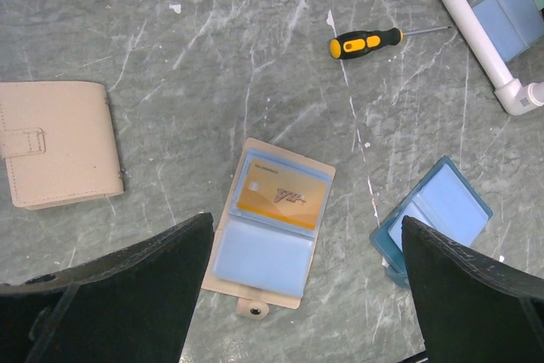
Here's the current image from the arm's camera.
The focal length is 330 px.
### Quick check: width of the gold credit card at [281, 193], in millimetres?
About 56 millimetres

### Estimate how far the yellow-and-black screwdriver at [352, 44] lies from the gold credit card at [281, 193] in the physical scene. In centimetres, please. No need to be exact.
About 19 centimetres

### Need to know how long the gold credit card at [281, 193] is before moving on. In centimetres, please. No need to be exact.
About 9 centimetres

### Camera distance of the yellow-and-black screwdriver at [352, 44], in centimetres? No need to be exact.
About 38 centimetres

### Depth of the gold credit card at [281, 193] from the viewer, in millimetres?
About 347 millimetres

